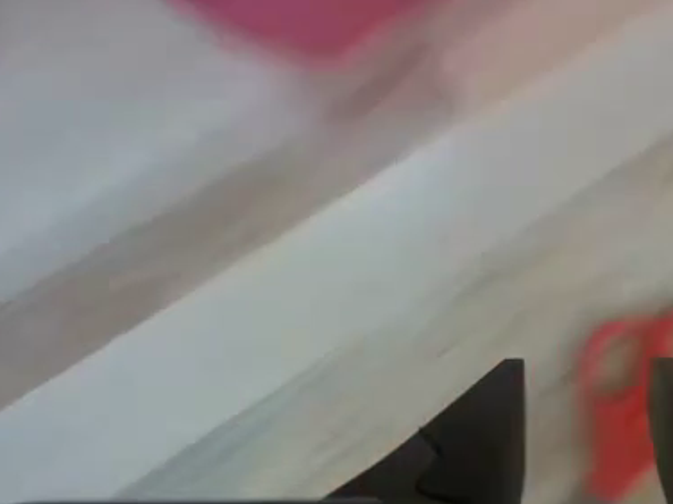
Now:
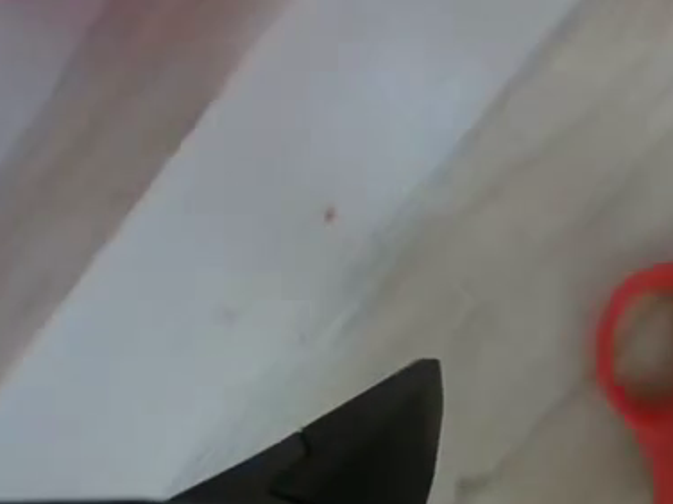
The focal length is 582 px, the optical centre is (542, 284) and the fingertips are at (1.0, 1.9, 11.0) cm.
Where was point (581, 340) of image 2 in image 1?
[569, 354]
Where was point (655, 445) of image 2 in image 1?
[601, 425]
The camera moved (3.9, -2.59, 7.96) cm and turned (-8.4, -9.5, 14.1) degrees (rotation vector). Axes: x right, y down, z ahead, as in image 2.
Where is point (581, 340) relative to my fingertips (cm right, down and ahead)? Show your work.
Match in image 1: (569, 354)
Lens distortion: small
Without the rotation = (569, 354) rotated by (8.4, 9.5, -14.1) degrees = (672, 249)
Parallax in x = 672 - 581 = 91 px
Pixels from centre = 672 - 542 = 130 px
Depth = (focal length · move right - pixels from centre · move ahead) / parallax = (582 · 3.9 - 130 · 7.96) / 91 = (2269.8 - 1034.8) / 91 = 1235 / 91 = 13.6 cm
Right of the camera = (x - centre x) · depth / focal length = (581 - 542) · 13.6 / 582 = 0.9 cm
Down from the camera = (y - centre y) · depth / focal length = (340 - 284) · 13.6 / 582 = 1.3 cm
From the fingertips = (right, down, depth) - fingertips = (0.9, 1.3, 13.6) - (1.0, 1.9, 11.0) = (-0.1, -0.6, 2.6) cm
If I closed now, would that point be between the fingertips? no
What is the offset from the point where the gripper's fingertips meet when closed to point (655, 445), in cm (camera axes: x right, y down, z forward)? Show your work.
Match in image 1: (601, 425)
Lens distortion: small
Without the rotation = (601, 425) rotated by (8.4, 9.5, -14.1) degrees = (721, 311)
Parallax in y = 311 - 445 = -134 px
Pixels from centre = 311 - 284 = 27 px
Depth = (focal length · move down - pixels from centre · move ahead) / parallax = (582 · (-2.59) - 27 · 7.96) / (-134) = (-1507.38 - 214.92) / (-134) = -1722.3 / (-134) = 12.9 cm
Right of the camera = (x - centre x) · depth / focal length = (655 - 542) · 12.9 / 582 = 2.5 cm
Down from the camera = (y - centre y) · depth / focal length = (445 - 284) · 12.9 / 582 = 3.6 cm
From the fingertips = (right, down, depth) - fingertips = (2.5, 3.6, 12.9) - (1.0, 1.9, 11.0) = (1.5, 1.7, 1.9) cm
If I closed now, would that point be between the fingertips? no
